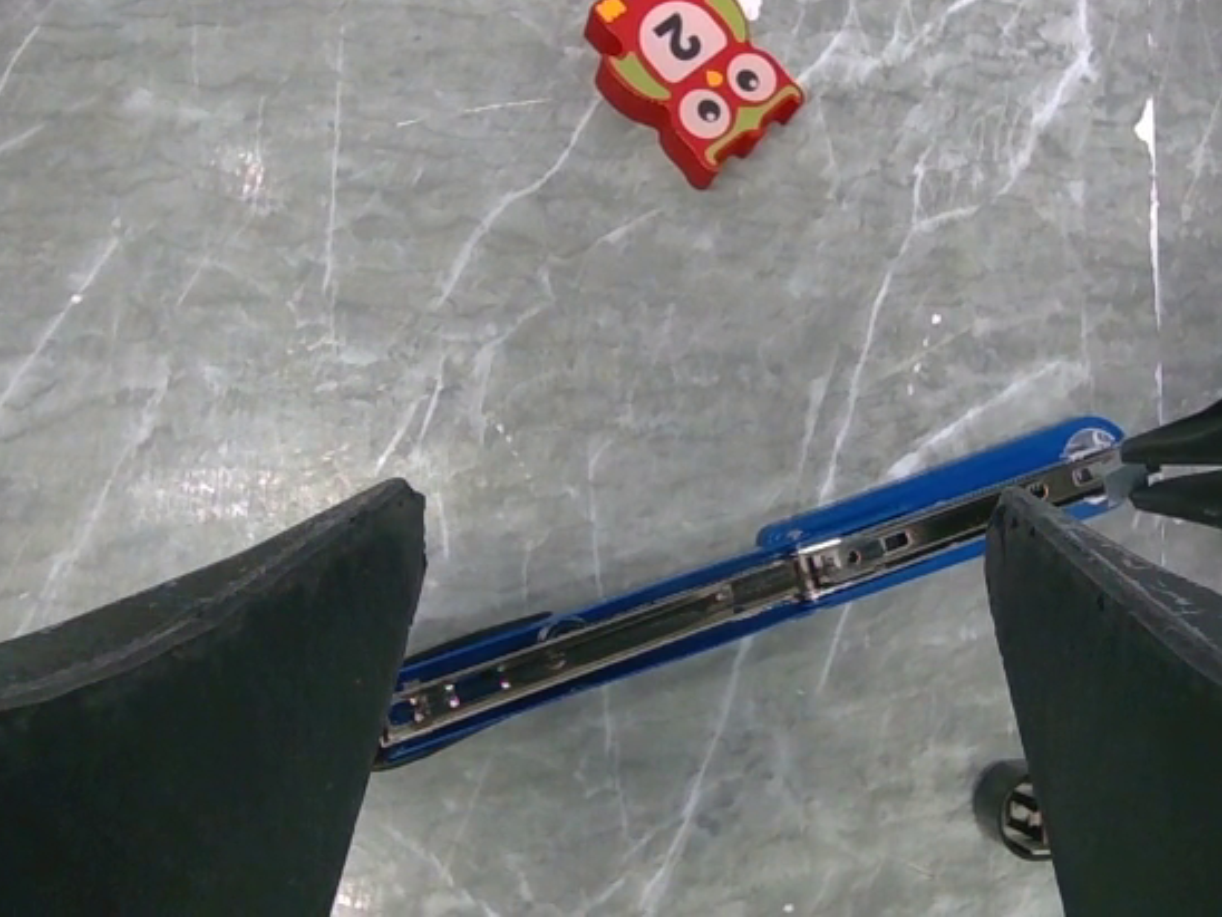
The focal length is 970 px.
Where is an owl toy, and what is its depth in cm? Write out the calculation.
Pixel: (687, 79)
Edge pixels: (624, 115), (745, 20)
Span in pixels = sqrt((745 - 624)^2 + (115 - 20)^2) = 154 px
Real span ≈ 5.4 cm
Distance = focal length * real span / span in pixels = 970 * 5.4 / 154 = 34.0 cm
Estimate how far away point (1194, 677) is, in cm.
8.1
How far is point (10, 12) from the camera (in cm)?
28.7
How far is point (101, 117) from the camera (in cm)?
29.0
